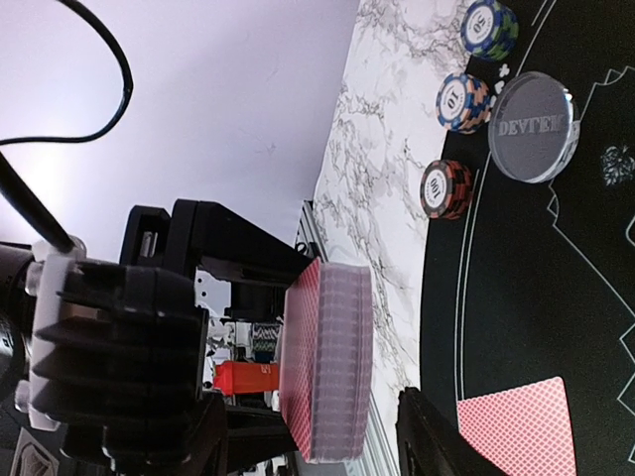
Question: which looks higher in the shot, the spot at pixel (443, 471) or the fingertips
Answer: the fingertips

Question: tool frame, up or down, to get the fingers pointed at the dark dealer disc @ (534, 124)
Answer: up

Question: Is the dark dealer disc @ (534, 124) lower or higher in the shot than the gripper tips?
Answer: higher

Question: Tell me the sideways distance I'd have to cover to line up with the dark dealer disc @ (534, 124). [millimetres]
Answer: 115 millimetres right

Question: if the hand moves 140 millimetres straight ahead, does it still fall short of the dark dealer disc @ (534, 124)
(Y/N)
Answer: N

